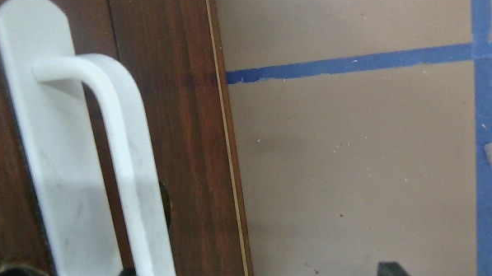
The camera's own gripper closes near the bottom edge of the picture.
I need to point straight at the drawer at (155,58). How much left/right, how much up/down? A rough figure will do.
Left 0.05 metres and up 0.09 metres.

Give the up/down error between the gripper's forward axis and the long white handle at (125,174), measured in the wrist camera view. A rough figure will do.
Up 0.05 metres.

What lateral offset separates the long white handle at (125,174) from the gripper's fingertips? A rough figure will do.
Left 0.05 metres.

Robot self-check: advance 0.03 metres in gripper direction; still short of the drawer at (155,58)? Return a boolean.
True

